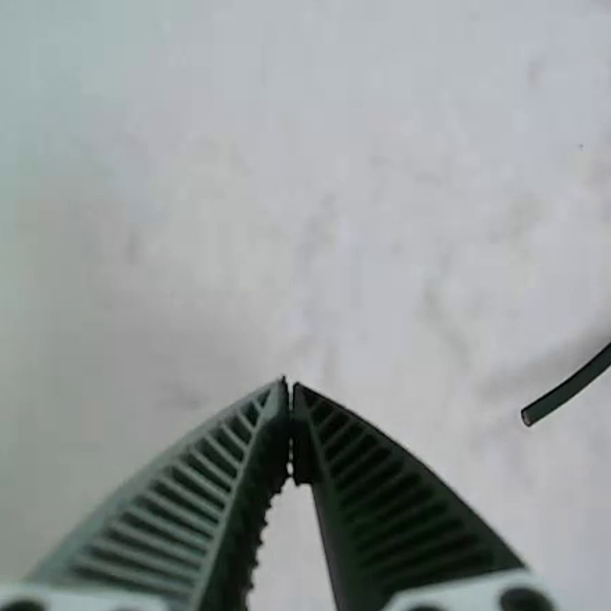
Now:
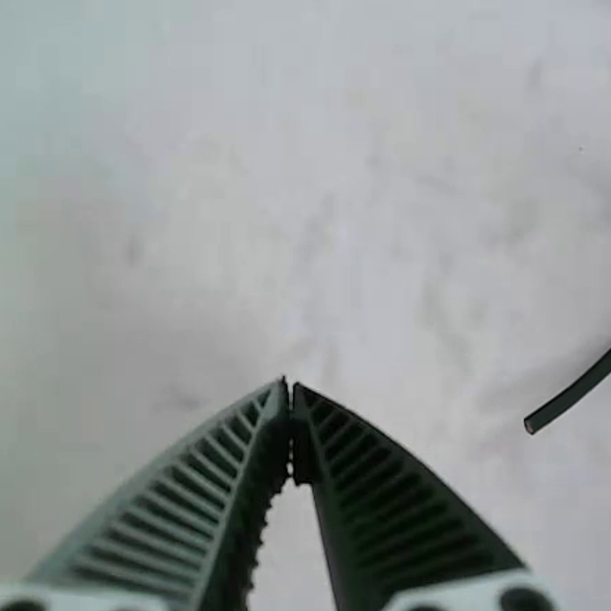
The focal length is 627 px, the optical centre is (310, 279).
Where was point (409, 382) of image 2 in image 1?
[409, 379]
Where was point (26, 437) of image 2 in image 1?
[29, 436]
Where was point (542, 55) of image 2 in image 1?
[540, 53]
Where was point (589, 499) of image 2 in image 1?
[589, 496]
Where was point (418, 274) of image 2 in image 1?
[417, 272]
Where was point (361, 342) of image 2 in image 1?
[360, 340]
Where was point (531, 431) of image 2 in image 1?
[528, 423]
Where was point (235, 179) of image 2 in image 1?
[235, 178]
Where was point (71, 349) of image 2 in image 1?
[72, 348]
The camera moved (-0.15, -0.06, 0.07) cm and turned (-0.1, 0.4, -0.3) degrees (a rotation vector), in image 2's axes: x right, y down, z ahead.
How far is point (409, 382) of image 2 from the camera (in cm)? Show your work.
In image 1: (409, 379)
Lens distortion: small
Without the rotation = (409, 379) rotated by (0.1, -0.4, 0.3) degrees = (404, 378)
Disparity in x = 404 − 409 = -5 px, too small to triangulate
Depth ≈ 16.3 cm
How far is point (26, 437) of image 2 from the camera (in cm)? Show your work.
In image 1: (29, 436)
Lens distortion: small
Without the rotation = (29, 436) rotated by (0.1, -0.4, 0.3) degrees = (23, 434)
Disparity in x = 23 − 26 = -3 px, too small to triangulate
Depth ≈ 17.0 cm
